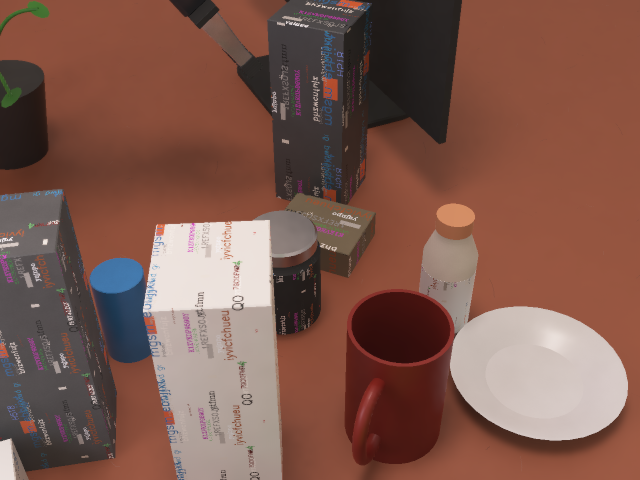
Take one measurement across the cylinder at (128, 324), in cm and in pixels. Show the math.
Actual size ≈ 9.2 cm
Endpoints: (112, 259), (137, 361)
Size in the image = √((137 − 112)² + (361 − 259)²) = 105 px
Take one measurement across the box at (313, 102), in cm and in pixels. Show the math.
Actual size ≈ 10.2 cm
Endpoints: (271, 102), (368, 102)
Size in the image = 368 − 271 = 97 px
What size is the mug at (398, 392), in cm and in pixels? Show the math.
Actual size ≈ 13.1 cm
Endpoints: (397, 463), (401, 289)
Size in the image = √((401 − 397)² + (463 − 289)²) = 174 px
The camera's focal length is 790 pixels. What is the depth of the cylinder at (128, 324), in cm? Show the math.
Distance = focal length × actual size ÷ size in the image = 790 × 9.2 ÷ 105 = 69.2 cm
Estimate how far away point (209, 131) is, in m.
0.956
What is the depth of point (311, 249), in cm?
64.8
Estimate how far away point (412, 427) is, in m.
0.567
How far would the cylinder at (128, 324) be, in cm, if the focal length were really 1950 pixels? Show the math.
Distance = focal length × actual size ÷ size in the image = 1950 × 9.2 ÷ 105 = 170.9 cm
